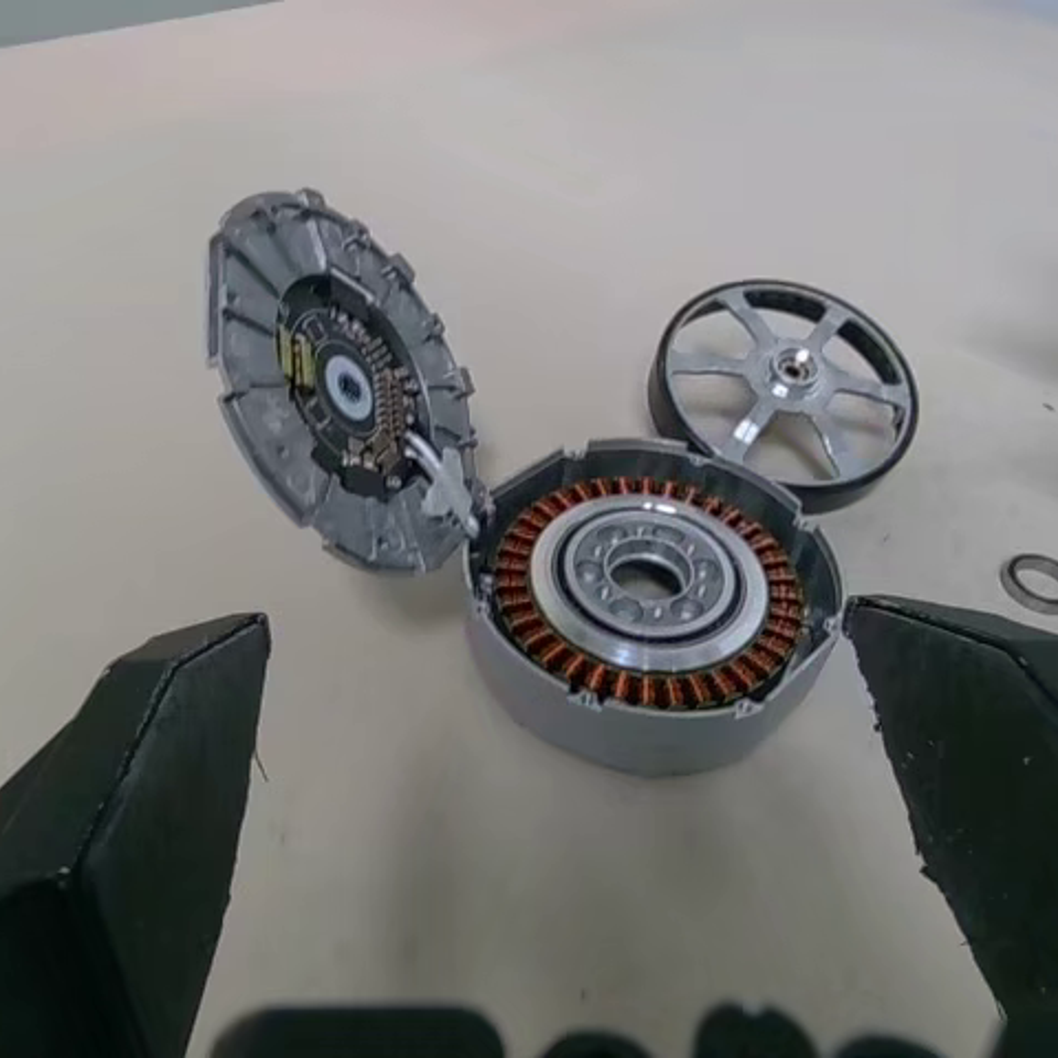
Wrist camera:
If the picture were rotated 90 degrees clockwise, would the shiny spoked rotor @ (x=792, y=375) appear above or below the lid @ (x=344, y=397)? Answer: Below
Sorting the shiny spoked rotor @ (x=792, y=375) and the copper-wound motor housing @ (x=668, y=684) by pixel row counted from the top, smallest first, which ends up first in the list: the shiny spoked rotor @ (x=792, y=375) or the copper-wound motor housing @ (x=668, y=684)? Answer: The shiny spoked rotor
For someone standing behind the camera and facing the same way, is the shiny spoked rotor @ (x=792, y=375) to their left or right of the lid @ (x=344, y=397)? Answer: Right
